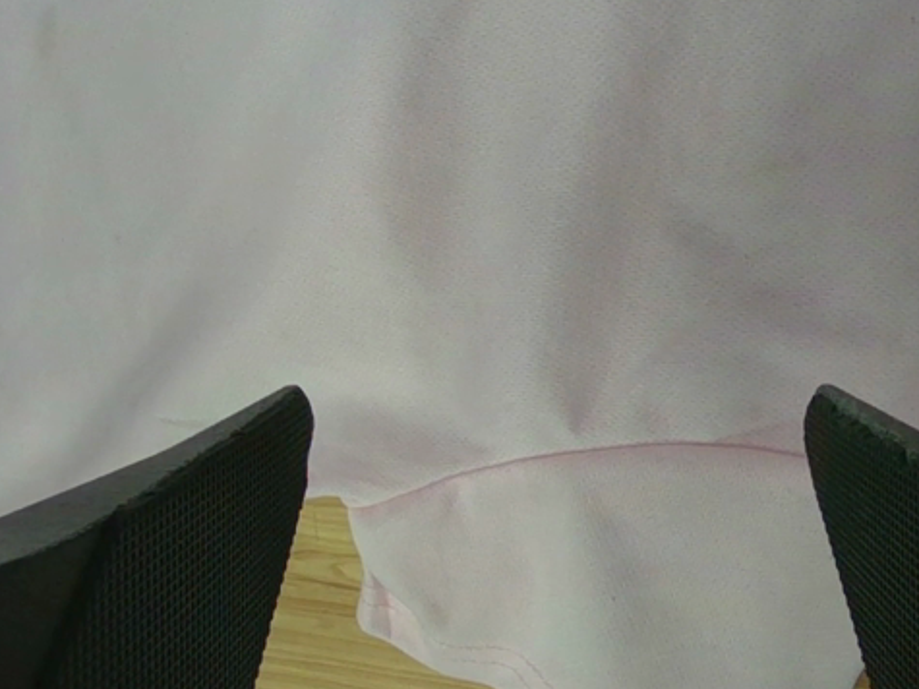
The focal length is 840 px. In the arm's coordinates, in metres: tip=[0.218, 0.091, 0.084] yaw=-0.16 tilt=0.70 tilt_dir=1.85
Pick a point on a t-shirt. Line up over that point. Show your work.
T-shirt: pixel (533, 138)
Where the gripper would land: (667, 288)
Offset right in the image ≈ -0.038 m
Offset up in the image ≈ 0.038 m
Image right, in the arm's axes = (cos(yaw), sin(yaw)) = (cos(-0.16), sin(-0.16)) = (0.987, -0.159)
Image up, in the arm's axes = (-sin(yaw), cos(yaw)) = (0.159, 0.987)
Move = offset right * image right + offset up * image up = -0.038 * (0.987, -0.159) + 0.038 * (0.159, 0.987) = (-0.031, 0.044) m
Target = tip + move = (0.218, 0.091) + (-0.031, 0.044) = (0.187, 0.135) m
Distance to move = sqrt((-0.031)^2 + 0.044^2) = 0.054 m
Lined up before moving (within 0.02 m)? 0.054 >= 0.02, so no
